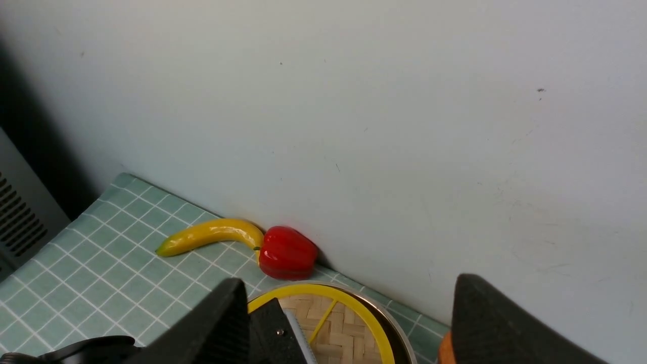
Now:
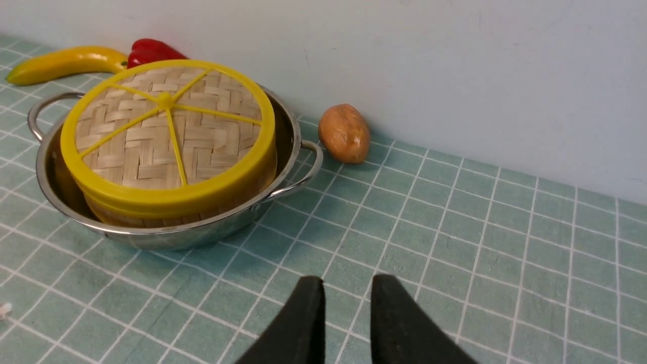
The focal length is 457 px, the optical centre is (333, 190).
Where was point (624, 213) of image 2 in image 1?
out of view
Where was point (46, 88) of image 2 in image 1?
[188, 259]
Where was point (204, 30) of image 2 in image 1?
[330, 234]
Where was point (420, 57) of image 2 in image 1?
[558, 322]
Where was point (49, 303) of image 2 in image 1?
out of view
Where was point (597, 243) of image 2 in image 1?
out of view
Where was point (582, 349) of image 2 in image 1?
out of view
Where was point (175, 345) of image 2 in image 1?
out of view
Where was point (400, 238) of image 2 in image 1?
out of view
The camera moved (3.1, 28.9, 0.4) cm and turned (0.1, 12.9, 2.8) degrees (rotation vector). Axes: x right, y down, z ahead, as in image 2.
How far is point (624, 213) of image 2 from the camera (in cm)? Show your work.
Same point in image 1: out of view, so can't triangulate
Depth ≈ 54.2 cm
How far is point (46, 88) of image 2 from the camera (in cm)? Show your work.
Same point in image 1: (188, 259)
Lens distortion: small
With the camera's turn undone = (188, 259) rotated by (-0.1, -12.9, -2.8) degrees = (68, 278)
Shift in y = 278 − 88 = 190 px
Pixels from centre = 278 − 190 = 88 px
Depth = (focal length × move down − pixels from centre × move ahead) ÷ shift = (457 × 28.9 − 88 × 0.4) ÷ 190 = (13207.3 − 35.2) ÷ 190 = 13172.1 ÷ 190 = 69.3 cm
